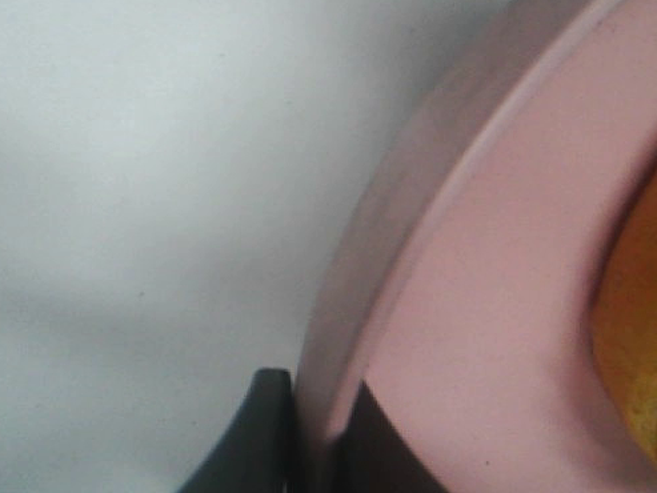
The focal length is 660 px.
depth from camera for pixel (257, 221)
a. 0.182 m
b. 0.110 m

a.

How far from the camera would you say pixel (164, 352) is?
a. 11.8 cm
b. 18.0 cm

b.

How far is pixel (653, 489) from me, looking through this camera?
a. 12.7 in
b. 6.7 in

b.

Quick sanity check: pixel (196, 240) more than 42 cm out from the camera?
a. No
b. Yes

a.

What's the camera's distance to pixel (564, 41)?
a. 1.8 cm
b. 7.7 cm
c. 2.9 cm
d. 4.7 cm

b.

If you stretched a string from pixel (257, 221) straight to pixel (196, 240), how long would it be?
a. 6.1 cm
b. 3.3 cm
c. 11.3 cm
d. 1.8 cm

d.

